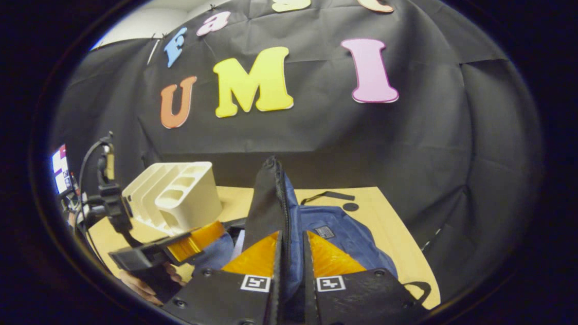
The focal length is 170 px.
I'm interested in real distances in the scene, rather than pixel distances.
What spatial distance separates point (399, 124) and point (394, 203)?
0.37m

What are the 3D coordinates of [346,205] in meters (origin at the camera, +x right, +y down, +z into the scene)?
(0.201, 0.173, 0.536)

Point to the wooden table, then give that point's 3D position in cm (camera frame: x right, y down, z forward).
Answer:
[397, 239], at (28.8, 23.8, 32.2)

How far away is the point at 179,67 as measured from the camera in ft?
2.12

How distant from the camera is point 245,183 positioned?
0.71 m

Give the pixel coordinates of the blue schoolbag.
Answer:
[345,234]

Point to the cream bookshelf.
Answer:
(176, 198)

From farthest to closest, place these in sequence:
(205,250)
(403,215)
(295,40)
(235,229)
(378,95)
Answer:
(403,215) > (295,40) > (378,95) > (235,229) > (205,250)

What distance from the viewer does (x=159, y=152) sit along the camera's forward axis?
811mm

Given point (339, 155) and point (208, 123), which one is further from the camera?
point (208, 123)

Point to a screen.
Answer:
(60, 169)

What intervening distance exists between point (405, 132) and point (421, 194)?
0.30 meters

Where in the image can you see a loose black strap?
(341, 196)

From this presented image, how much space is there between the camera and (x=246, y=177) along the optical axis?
2.299ft

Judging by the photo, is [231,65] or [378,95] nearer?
[378,95]

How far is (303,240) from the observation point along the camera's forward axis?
0.12 meters

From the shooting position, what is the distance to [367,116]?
498mm

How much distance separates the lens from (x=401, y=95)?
1.387 feet

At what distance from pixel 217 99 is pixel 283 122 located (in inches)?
13.21

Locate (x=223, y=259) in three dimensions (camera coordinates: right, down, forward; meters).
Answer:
(-0.144, 0.240, 0.276)

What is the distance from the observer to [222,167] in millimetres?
708

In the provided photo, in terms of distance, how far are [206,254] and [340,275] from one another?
1.181 ft
